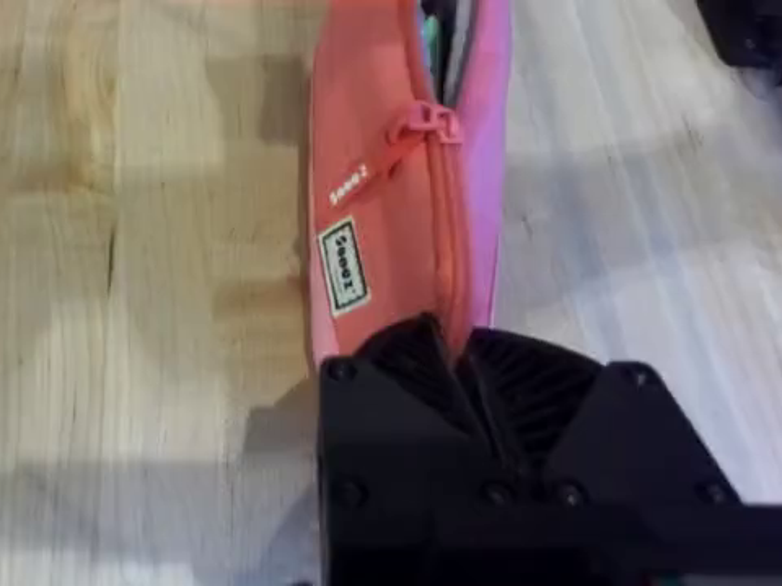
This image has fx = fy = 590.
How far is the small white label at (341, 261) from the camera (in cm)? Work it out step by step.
Actual size ≈ 3.3 cm
Edges: (334, 224), (351, 309)
Size in the image = √((351 - 334)² + (309 - 224)²) = 87 px
Distance from the camera = focal length · actual size / size in the image = 590 · 3.3 / 87 = 22.4 cm
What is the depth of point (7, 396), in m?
0.238
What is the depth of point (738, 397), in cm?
30.1
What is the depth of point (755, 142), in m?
0.374
